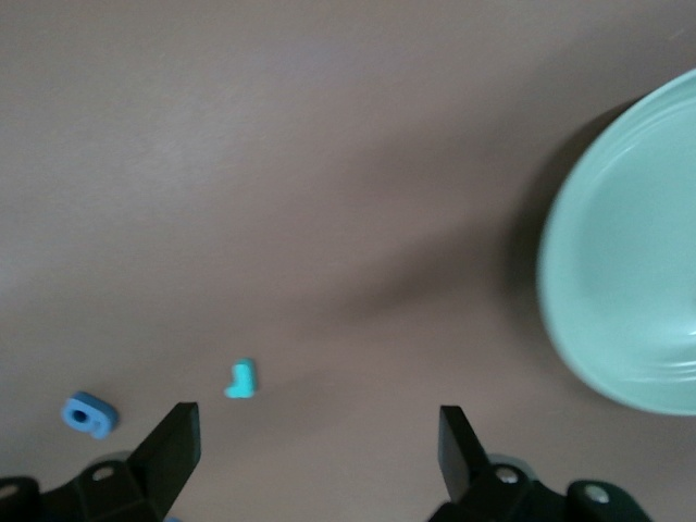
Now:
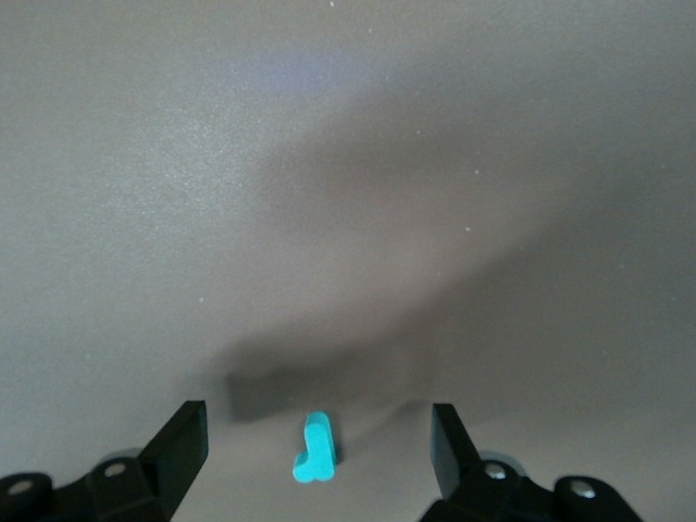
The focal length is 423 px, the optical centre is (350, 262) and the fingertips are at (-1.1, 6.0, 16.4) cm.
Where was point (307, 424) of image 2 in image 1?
[237, 365]
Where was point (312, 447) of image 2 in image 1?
[239, 378]
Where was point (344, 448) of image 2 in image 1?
[262, 380]
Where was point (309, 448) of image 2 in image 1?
[236, 379]
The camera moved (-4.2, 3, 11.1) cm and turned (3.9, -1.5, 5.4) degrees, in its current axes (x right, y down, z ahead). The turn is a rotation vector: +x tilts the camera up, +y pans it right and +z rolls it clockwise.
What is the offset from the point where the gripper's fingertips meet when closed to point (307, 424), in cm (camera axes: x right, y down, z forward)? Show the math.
Match in image 1: (237, 365)
Lens distortion: small
With the camera's turn undone = (237, 365) rotated by (-3.9, 1.5, -5.4) degrees = (258, 405)
Parallax in x = 258 - 307 = -49 px
Pixels from centre = 258 - 350 = -92 px
Depth = (focal length × move right - pixels from centre × move ahead) / parallax = (423 × (-4.2) - (-92) × 11.1) / (-49) = (-1776.6 - (-1021.2)) / (-49) = -755.4 / (-49) = 15.4 cm
Right of the camera = (x - centre x) × depth / focal length = (307 - 350) × 15.4 / 423 = -1.6 cm
Down from the camera = (y - centre y) × depth / focal length = (424 - 262) × 15.4 / 423 = 5.9 cm
Offset = (right, down, depth) - fingertips = (-1.6, 5.9, 15.4) - (-1.1, 6.0, 16.4) = (-0.5, -0.1, -1.0) cm
Between the fingers? yes
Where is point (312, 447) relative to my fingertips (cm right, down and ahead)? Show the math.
Match in image 1: (239, 378)
Lens distortion: small
With the camera's turn undone = (239, 378) rotated by (-3.9, 1.5, -5.4) degrees = (261, 418)
Parallax in x = 261 - 312 = -51 px
Pixels from centre = 261 - 350 = -89 px
Depth = (focal length × move right - pixels from centre × move ahead) / parallax = (423 × (-4.2) - (-89) × 11.1) / (-51) = (-1776.6 - (-987.9)) / (-51) = -788.7 / (-51) = 15.5 cm
Right of the camera = (x - centre x) × depth / focal length = (312 - 350) × 15.5 / 423 = -1.4 cm
Down from the camera = (y - centre y) × depth / focal length = (447 - 262) × 15.5 / 423 = 6.8 cm
Offset = (right, down, depth) - fingertips = (-1.4, 6.8, 15.5) - (-1.1, 6.0, 16.4) = (-0.3, 0.8, -0.9) cm
Between the fingers? yes
